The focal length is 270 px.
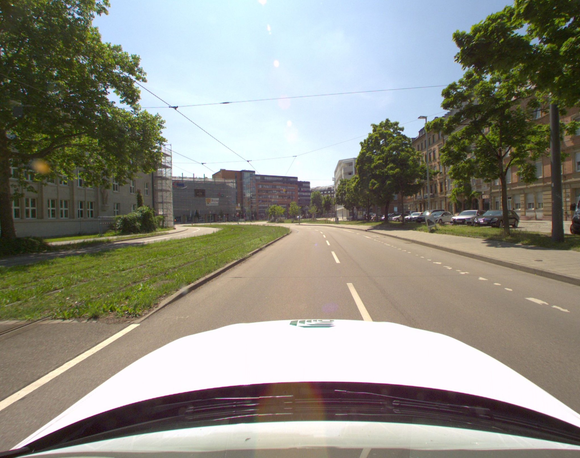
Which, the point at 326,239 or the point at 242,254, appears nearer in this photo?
the point at 242,254

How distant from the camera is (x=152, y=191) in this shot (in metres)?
45.4

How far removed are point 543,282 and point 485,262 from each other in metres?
2.73

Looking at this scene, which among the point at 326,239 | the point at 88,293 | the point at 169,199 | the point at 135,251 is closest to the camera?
the point at 88,293

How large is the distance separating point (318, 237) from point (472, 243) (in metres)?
11.4

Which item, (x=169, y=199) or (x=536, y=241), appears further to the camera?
(x=169, y=199)

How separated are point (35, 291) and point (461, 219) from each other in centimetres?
2602

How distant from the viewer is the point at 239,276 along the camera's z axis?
7.47 meters

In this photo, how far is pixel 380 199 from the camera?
3532cm

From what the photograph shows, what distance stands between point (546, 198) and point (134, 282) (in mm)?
38651

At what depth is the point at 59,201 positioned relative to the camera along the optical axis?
29.9 m

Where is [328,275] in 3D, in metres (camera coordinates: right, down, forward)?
(1.06, 1.21, 7.20)

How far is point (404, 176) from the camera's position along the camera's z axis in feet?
83.5

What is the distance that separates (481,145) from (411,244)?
6.31 meters

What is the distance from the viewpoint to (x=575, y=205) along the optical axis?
12466 mm

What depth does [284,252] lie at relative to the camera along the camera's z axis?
12498mm

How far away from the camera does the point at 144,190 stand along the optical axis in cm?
4382

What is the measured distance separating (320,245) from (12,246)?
54.7 feet

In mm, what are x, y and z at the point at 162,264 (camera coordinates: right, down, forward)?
(-4231, 1153, 9501)

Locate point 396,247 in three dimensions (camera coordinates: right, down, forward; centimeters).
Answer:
(554, 92, 1373)

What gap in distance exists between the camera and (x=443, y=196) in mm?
50991

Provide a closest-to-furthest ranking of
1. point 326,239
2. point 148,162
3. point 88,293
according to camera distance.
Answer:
1. point 88,293
2. point 326,239
3. point 148,162

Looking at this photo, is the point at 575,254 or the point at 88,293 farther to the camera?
the point at 575,254
